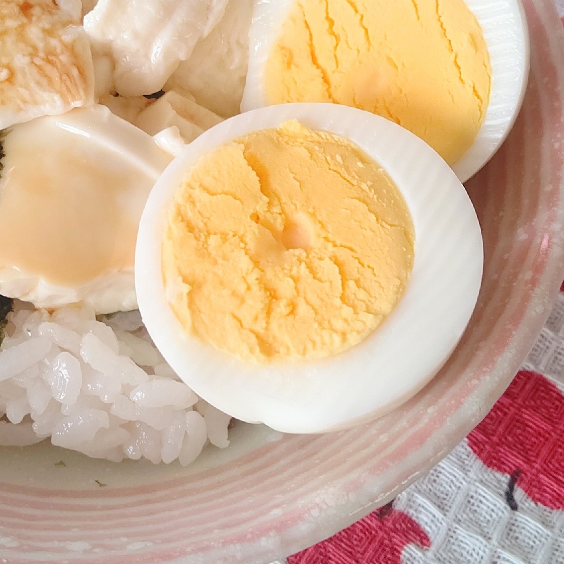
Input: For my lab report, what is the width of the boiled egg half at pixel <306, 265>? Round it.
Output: 2 inches
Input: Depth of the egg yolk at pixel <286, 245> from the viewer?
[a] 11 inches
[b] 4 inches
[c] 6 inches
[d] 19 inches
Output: [c]
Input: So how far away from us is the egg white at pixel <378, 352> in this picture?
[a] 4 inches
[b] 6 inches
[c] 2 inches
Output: [b]
